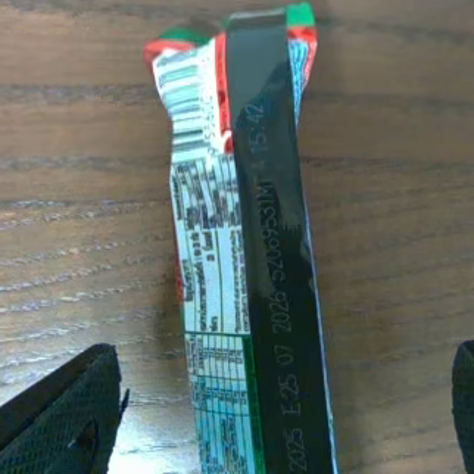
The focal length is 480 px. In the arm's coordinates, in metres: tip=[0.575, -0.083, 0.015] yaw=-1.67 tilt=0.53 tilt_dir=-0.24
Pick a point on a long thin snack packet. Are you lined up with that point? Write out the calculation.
Long thin snack packet: at (240, 239)
Where the gripper would land: (278, 382)
Offset right in the picture ≈ -0.008 m
Offset up in the picture ≈ 0.028 m
Picture right, in the arm's axes = (cos(yaw), sin(yaw)) = (cos(-1.67), sin(-1.67)) = (-0.099, -0.995)
Picture up, in the arm's axes = (-sin(yaw), cos(yaw)) = (0.995, -0.099)
Move = offset right · picture right + offset up · picture up = -0.008 · (-0.099, -0.995) + 0.028 · (0.995, -0.099) = (0.029, 0.005) m
New position = tip + move = (0.575, -0.083) + (0.029, 0.005) = (0.604, -0.078) m
Length of the move = √(0.029² + 0.005²) = 0.029 m
Lined up (within 0.02 m)? 0.029 ≥ 0.02, so no
